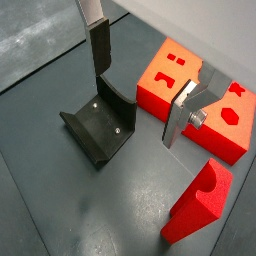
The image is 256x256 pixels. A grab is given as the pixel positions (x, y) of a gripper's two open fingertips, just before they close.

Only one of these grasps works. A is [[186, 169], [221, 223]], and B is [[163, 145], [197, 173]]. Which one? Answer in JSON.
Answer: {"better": "A", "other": "finger_hits_object"}

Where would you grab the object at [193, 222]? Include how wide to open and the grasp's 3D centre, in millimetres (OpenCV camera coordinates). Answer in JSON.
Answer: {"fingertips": [[182, 183], [222, 217]], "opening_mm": 44, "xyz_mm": [82, 58, 166]}

